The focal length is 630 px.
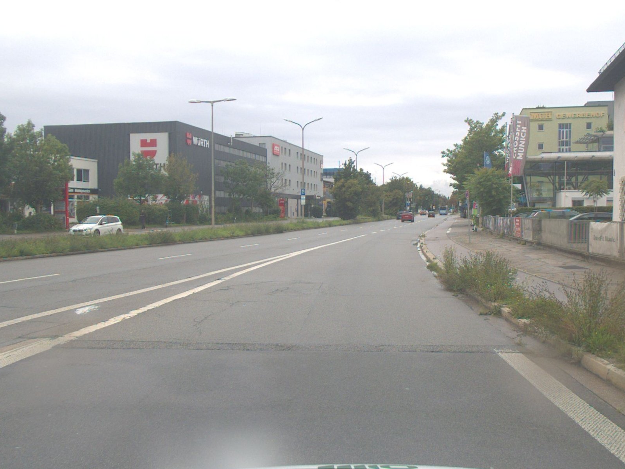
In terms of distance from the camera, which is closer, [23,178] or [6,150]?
[6,150]

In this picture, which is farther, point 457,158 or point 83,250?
point 457,158

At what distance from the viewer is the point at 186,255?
2443cm

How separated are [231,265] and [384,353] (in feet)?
41.8

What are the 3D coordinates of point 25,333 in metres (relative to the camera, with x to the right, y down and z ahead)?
(-3.96, 1.31, 8.88)

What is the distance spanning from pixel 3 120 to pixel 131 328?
139 feet

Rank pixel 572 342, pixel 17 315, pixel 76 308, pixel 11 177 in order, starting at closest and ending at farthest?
pixel 572 342 < pixel 17 315 < pixel 76 308 < pixel 11 177

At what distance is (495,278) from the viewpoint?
12.6 metres

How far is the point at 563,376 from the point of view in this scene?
6.35 m

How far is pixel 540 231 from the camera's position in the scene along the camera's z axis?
87.8ft

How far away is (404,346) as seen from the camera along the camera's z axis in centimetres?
781

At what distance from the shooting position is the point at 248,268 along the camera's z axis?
19037 millimetres

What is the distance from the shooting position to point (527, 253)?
75.4 ft

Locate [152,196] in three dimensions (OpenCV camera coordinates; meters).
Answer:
(-16.93, -3.84, 67.47)

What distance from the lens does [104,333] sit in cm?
862

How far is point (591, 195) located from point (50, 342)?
67.5 m

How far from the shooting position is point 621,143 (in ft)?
80.5

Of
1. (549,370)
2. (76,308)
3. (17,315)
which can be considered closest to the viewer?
(549,370)

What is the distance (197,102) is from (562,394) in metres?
37.9

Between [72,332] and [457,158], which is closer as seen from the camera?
[72,332]

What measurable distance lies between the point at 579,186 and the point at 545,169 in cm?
1281

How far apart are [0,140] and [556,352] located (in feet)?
145

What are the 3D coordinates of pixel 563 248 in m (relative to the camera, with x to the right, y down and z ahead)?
(9.05, 0.49, 22.46)
